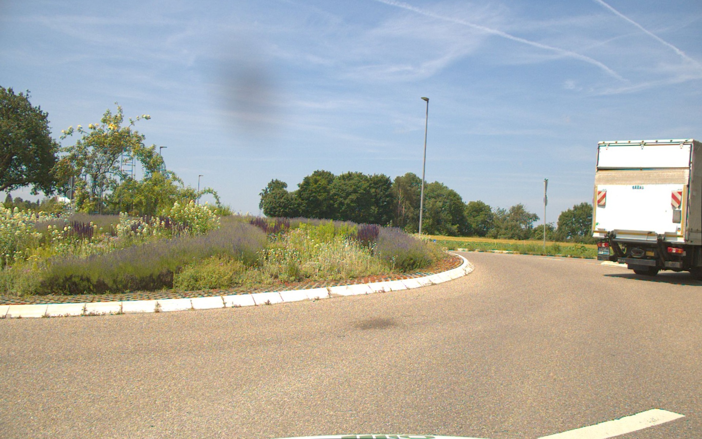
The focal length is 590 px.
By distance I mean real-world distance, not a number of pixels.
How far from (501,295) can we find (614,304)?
203 cm

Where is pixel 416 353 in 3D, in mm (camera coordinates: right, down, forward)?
(686, 1490, 6706)

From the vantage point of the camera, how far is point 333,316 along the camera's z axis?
8.95 meters

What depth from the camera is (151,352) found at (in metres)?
6.52

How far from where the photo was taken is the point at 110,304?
350 inches

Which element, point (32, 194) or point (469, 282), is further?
point (32, 194)

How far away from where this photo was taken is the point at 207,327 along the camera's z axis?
311 inches

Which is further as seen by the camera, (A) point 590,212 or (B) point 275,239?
(A) point 590,212

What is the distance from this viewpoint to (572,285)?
44.2 feet

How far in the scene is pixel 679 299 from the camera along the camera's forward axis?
39.2 ft

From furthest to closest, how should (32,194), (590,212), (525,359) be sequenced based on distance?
(32,194) > (590,212) > (525,359)

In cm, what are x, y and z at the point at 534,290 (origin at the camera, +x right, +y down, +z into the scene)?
(372, 149, 1237)

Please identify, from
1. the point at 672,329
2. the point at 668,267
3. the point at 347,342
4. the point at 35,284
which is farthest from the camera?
the point at 668,267

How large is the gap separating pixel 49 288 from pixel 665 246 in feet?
46.7

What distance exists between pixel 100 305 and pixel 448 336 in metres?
5.17

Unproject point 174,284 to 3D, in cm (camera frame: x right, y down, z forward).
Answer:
(-327, 117, 1060)

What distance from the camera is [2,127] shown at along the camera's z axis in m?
53.1

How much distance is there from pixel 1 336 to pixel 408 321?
5.28 meters

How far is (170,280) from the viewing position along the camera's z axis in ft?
33.9

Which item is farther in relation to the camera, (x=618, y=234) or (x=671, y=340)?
(x=618, y=234)

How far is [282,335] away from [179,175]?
1252cm

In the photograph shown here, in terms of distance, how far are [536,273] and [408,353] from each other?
1005 centimetres

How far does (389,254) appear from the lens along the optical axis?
45.4 feet
